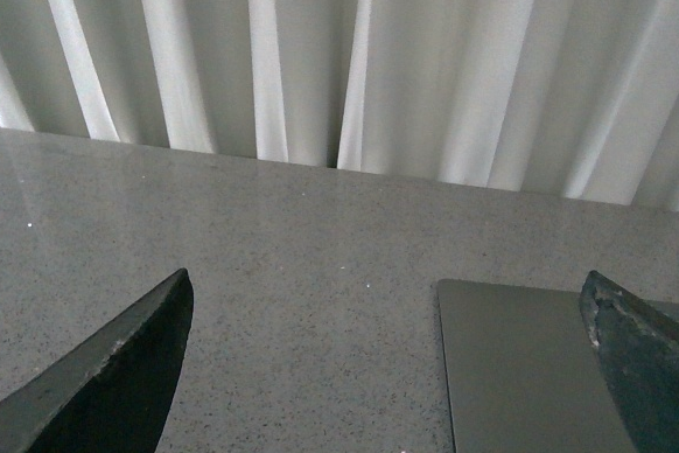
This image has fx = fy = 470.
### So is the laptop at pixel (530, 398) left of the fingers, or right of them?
That's right.

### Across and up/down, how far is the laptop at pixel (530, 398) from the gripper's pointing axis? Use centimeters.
Shift 15.2 centimeters to the right and 27.6 centimeters down.

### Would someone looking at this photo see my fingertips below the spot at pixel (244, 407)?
No.

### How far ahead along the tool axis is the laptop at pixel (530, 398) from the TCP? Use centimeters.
It's 17.0 centimeters.

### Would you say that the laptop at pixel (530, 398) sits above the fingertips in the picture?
No.

